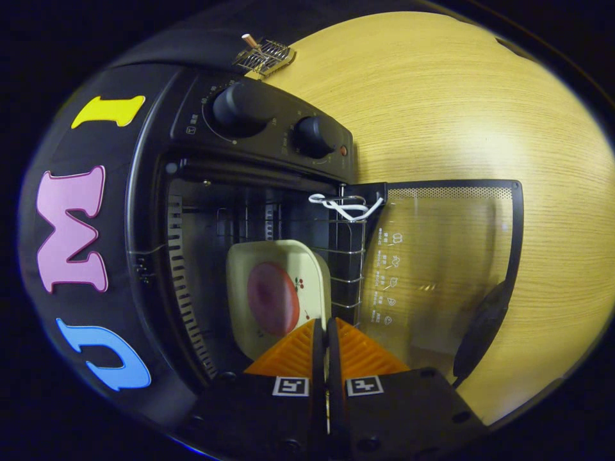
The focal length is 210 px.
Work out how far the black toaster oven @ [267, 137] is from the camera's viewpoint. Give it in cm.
11.0 cm
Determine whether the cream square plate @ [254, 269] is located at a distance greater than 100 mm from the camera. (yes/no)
yes
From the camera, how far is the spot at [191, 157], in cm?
8.7 cm
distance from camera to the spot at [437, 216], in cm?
16.2 cm
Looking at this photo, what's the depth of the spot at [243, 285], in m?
0.213 m
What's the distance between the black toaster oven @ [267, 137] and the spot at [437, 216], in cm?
15.6 cm
